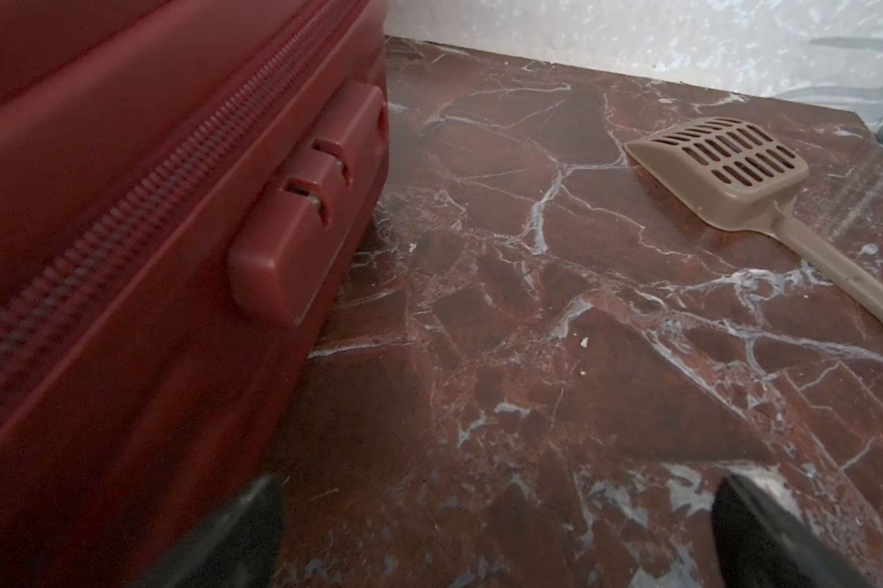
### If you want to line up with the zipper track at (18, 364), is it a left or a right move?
Left.

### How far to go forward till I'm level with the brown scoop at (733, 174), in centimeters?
20.4 centimeters.

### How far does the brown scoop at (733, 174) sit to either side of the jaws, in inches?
Right 5.8 inches.

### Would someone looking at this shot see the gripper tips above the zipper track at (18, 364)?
No.

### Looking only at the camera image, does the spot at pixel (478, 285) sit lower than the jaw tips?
No.

